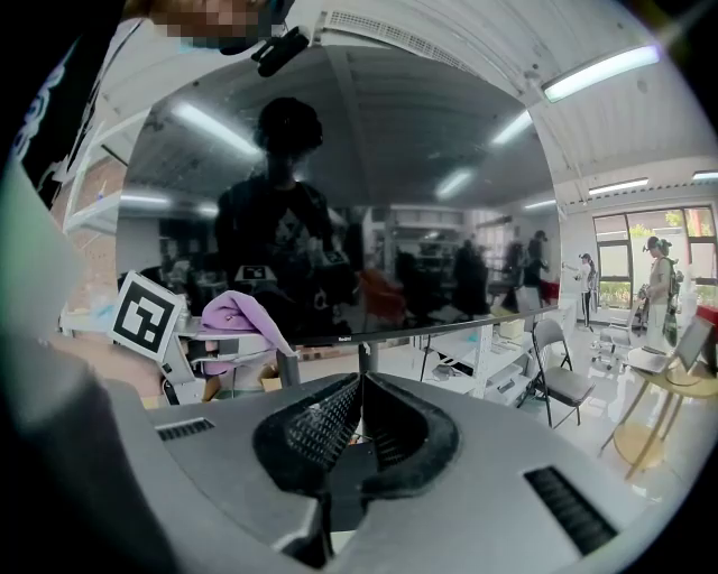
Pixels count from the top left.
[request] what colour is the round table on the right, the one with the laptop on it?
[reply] Light wood / yellowish tan
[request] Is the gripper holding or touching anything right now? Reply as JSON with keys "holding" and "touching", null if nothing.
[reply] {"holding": null, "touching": null}
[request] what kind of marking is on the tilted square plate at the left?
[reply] Black and white fiducial marker, like an ArUco tag
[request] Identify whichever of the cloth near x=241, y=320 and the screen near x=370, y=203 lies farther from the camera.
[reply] screen
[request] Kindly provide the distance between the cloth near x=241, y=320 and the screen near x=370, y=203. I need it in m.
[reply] 0.250
